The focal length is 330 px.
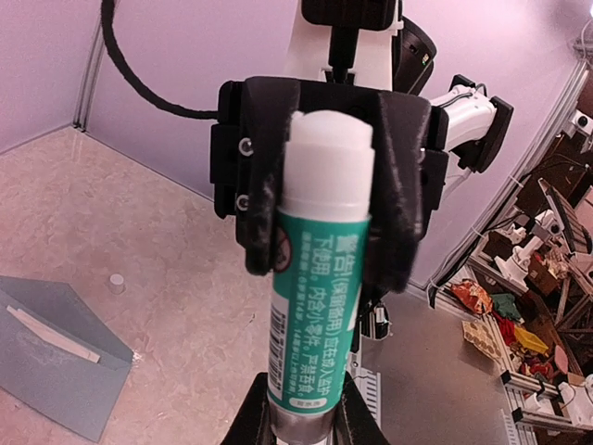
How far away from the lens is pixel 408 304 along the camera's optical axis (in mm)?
710

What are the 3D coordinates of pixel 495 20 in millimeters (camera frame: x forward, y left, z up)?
(490, -401, 410)

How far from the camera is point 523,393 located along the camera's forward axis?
60.6 centimetres

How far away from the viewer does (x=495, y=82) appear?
0.550 m

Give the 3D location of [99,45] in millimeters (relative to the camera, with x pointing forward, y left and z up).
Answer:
(613, 481, 431)

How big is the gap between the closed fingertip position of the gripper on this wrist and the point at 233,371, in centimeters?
34.6

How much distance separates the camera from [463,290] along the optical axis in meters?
0.821

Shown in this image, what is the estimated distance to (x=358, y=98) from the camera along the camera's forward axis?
11.7 centimetres

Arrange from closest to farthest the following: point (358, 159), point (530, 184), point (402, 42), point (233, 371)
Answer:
point (358, 159) < point (402, 42) < point (233, 371) < point (530, 184)

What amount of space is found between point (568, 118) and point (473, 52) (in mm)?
268

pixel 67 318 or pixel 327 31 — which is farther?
pixel 67 318

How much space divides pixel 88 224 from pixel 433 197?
0.523 m

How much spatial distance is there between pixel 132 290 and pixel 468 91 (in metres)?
0.530

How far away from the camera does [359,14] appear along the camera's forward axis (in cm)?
10.3

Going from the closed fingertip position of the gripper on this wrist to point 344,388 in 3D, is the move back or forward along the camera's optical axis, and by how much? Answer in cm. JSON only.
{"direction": "back", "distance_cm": 1.8}

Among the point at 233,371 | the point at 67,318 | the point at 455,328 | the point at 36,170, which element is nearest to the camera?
the point at 67,318

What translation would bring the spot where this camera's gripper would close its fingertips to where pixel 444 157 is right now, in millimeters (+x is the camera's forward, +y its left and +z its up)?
(35, -62, 79)

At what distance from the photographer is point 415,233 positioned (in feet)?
0.200

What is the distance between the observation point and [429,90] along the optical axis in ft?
1.927

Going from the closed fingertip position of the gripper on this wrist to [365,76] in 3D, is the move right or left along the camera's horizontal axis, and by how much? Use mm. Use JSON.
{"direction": "right", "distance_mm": 29}

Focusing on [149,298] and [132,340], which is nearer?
[132,340]

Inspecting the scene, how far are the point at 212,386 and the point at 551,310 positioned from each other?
3.807 meters

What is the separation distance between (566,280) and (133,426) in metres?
3.832

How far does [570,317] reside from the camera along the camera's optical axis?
2.428 m

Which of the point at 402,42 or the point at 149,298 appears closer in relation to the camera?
the point at 402,42

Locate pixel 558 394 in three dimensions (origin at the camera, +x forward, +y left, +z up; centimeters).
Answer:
(61.8, -72.7, -47.7)

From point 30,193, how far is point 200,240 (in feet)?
1.105
